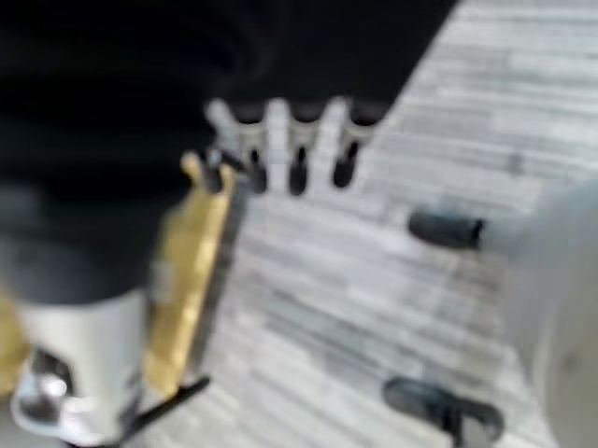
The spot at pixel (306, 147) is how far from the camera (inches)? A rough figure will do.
It's roughly 6 inches from the lens.

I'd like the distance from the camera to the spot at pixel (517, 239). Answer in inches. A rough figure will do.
It's roughly 12 inches from the lens.

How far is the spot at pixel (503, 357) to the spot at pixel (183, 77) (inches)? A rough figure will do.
About 24 inches apart.

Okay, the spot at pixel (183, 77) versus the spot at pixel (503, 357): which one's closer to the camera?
The closer one is the spot at pixel (183, 77).

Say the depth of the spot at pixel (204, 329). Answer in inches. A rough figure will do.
Looks like 28 inches.

